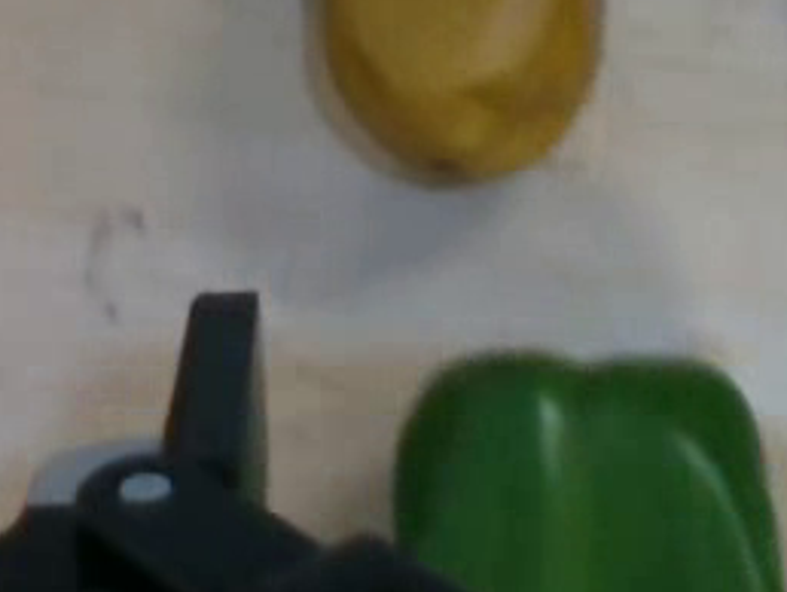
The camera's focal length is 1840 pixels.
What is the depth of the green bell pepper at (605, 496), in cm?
28.7
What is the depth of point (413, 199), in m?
0.354
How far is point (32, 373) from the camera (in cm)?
35.6
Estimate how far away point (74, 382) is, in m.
0.354
